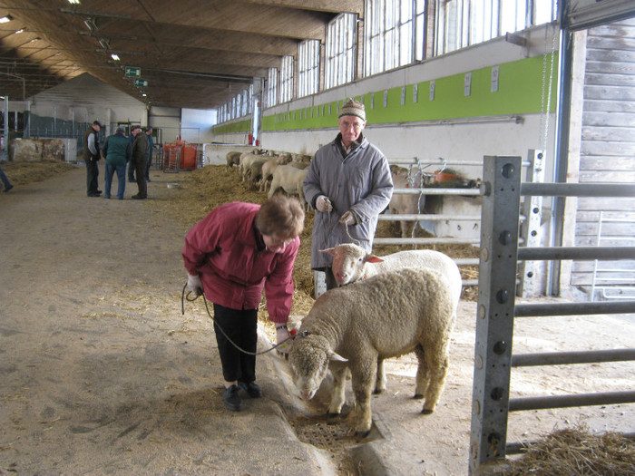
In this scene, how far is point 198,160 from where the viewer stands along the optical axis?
98.5 ft

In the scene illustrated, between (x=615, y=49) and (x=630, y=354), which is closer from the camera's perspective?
(x=630, y=354)

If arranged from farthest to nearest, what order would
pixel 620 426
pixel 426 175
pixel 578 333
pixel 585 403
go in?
pixel 426 175 > pixel 578 333 > pixel 620 426 > pixel 585 403

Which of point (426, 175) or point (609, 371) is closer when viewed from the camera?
point (609, 371)

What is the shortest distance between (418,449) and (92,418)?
1.85 meters

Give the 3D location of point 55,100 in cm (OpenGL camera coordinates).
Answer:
(-2062, 1087, -4462)

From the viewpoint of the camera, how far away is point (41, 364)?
3916mm

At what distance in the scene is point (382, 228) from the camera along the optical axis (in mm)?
9750

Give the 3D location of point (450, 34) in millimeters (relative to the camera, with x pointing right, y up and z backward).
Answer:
(2440, 3748, -10398)

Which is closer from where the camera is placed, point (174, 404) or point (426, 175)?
point (174, 404)

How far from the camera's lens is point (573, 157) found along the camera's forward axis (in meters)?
6.57

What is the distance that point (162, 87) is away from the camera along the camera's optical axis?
40969 mm

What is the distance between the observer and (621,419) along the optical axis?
351 cm

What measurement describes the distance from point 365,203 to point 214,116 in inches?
2339

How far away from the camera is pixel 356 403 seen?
344 cm

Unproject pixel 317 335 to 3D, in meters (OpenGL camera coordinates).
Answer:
(0.00, -0.56, -3.23)

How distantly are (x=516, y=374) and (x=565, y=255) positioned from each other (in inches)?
86.6

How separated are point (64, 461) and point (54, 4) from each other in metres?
20.8

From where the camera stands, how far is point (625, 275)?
280 inches

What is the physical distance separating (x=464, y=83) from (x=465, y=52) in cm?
53

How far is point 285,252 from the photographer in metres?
3.34

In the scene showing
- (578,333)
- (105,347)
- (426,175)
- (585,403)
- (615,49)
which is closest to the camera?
(585,403)

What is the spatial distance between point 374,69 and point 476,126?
662 cm
